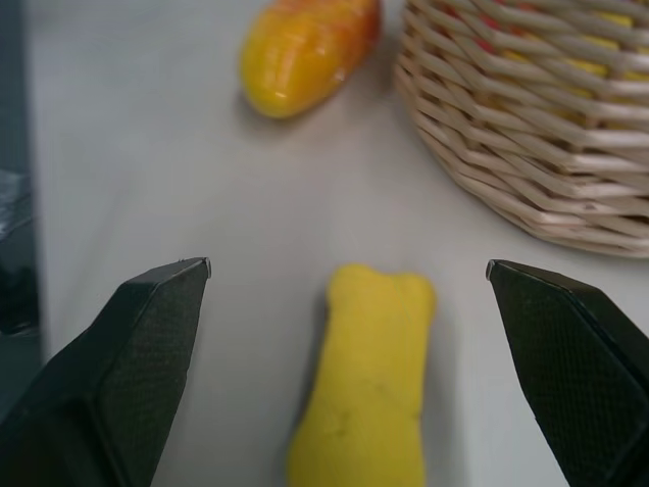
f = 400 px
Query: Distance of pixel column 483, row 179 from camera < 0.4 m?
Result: Yep
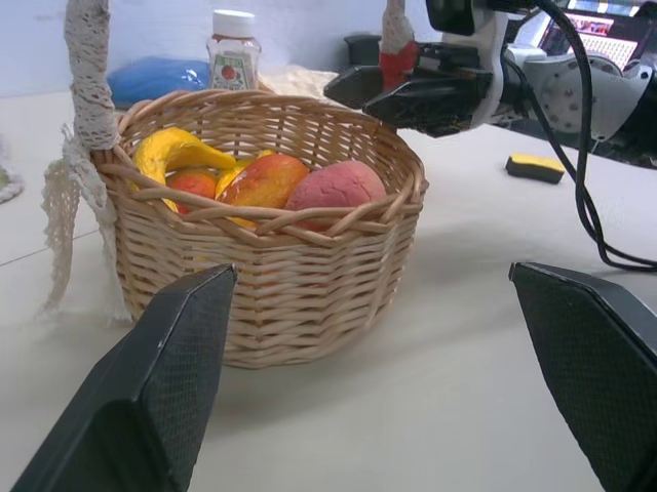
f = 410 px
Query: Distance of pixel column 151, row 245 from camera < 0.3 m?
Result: Yep
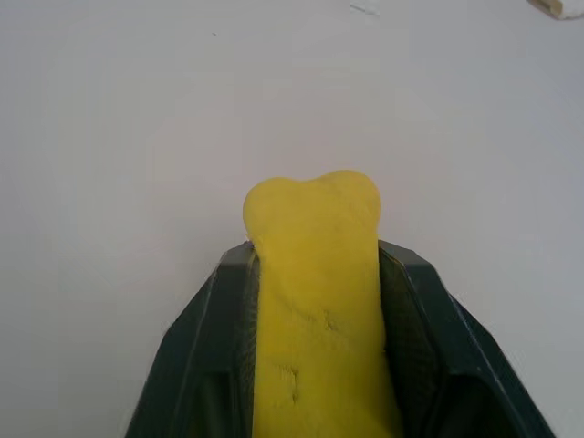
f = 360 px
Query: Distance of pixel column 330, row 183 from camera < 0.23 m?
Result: Yep
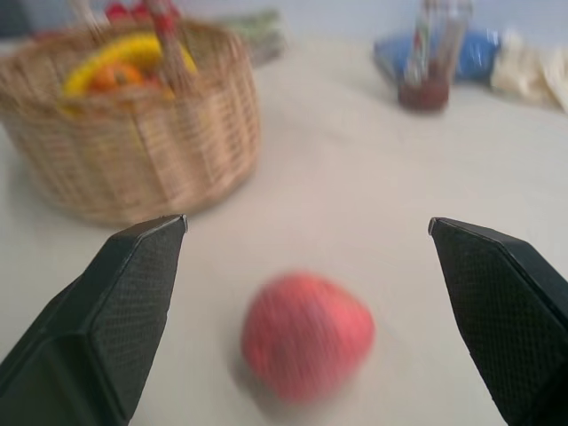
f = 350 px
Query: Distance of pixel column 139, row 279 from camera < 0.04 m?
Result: Nope
